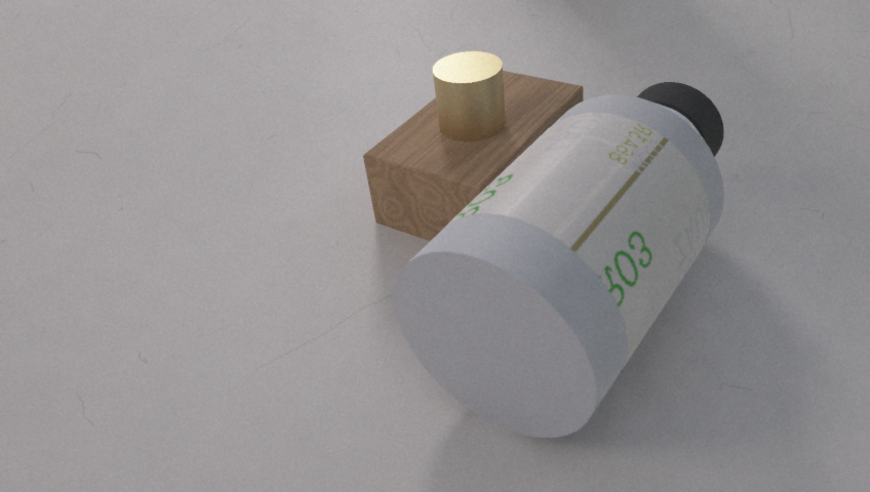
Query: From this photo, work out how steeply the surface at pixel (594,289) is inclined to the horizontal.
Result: 47 deg
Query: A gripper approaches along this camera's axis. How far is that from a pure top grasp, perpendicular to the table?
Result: 52 deg
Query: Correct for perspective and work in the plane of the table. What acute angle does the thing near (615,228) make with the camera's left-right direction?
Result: 55 deg
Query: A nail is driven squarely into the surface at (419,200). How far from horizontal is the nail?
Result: 0 deg
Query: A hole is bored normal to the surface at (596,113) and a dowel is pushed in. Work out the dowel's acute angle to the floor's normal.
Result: 13 deg
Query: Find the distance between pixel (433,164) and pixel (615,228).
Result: 3 inches
